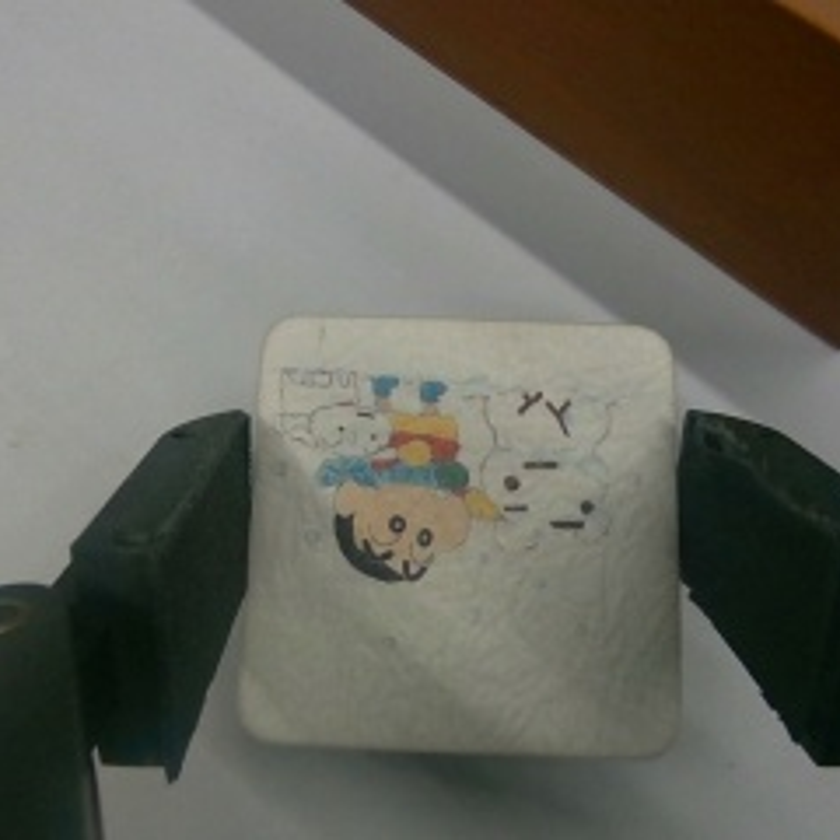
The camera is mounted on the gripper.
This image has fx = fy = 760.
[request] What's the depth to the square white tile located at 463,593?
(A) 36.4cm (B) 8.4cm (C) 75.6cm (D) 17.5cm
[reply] (B) 8.4cm
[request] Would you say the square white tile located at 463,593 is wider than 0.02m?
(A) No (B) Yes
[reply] (B) Yes
